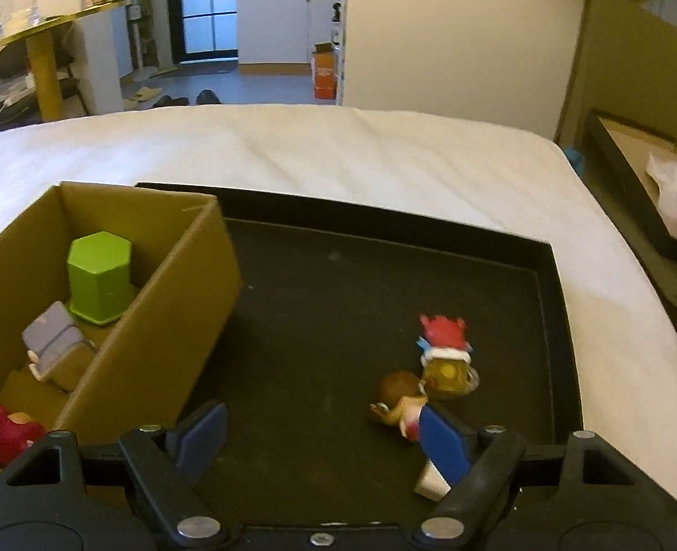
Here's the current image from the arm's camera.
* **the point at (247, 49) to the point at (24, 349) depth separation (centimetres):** 219
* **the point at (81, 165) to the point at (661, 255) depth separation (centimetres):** 9
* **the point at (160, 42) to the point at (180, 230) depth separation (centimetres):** 241
